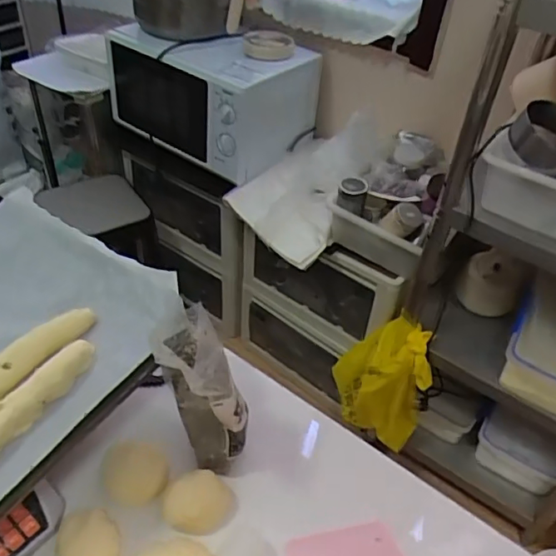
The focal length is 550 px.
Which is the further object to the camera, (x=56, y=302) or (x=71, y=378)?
(x=56, y=302)

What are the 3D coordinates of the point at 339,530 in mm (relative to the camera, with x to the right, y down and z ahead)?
(64, 262, 572)

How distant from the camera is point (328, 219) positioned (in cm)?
125.8

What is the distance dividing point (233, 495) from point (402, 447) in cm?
94.1

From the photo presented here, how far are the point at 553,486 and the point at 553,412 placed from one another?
33.3cm

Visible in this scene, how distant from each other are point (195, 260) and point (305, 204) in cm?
52.6

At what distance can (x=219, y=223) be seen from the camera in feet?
5.211

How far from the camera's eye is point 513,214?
0.975 meters

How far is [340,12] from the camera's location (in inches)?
56.88

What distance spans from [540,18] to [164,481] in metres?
0.780

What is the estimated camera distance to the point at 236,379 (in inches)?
27.42

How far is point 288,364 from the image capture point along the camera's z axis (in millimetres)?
1661

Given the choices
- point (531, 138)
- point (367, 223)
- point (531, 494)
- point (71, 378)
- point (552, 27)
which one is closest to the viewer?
point (71, 378)

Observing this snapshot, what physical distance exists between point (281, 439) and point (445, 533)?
202 mm

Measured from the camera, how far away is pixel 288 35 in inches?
58.01

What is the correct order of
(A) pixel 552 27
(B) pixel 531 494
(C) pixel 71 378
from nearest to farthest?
1. (C) pixel 71 378
2. (A) pixel 552 27
3. (B) pixel 531 494

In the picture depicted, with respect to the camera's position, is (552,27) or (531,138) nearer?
(552,27)

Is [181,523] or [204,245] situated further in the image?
[204,245]

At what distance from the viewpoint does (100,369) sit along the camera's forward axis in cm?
60.4

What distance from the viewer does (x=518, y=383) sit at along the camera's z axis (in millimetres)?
1154

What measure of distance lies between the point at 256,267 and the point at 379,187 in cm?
41.6

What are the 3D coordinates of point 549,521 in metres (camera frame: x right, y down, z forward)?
(0.675, 0.605, 1.369)

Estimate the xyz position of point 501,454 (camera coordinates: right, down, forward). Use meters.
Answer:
(0.563, 0.446, 1.388)
